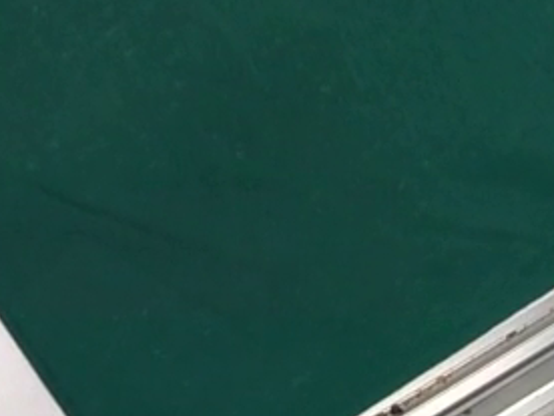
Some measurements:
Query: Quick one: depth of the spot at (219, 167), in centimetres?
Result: around 31.6 centimetres
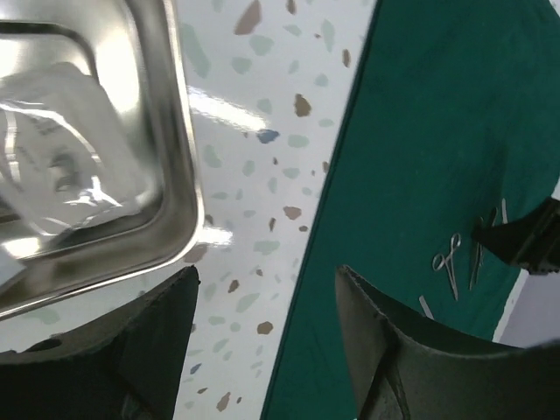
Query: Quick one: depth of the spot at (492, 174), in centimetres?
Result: around 49.3 centimetres
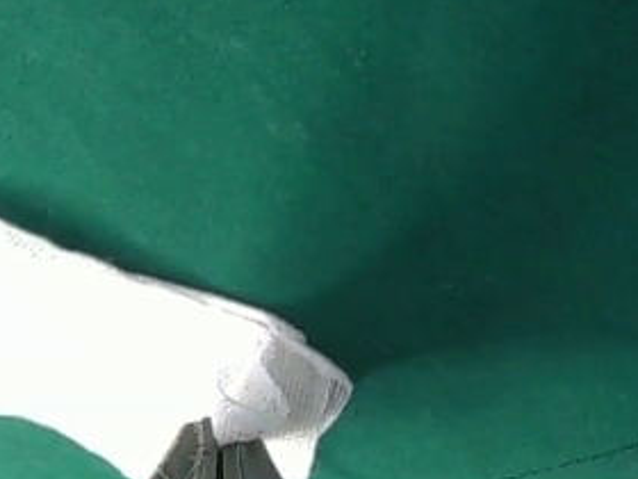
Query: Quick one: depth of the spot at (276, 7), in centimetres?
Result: around 9.0 centimetres
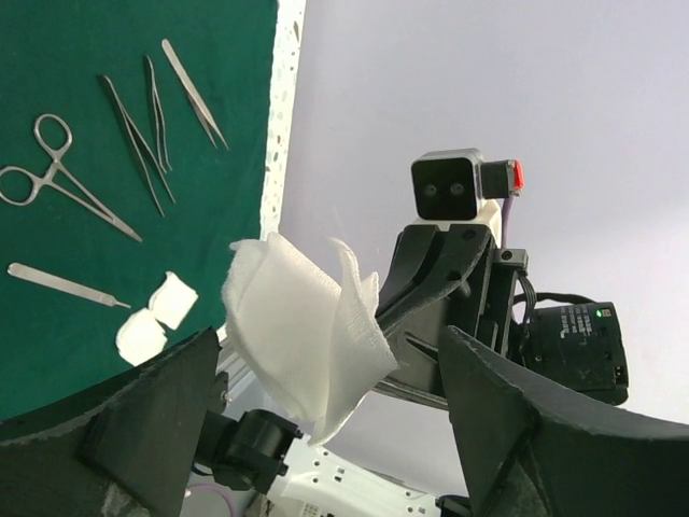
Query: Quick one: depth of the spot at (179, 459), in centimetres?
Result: around 11.1 centimetres
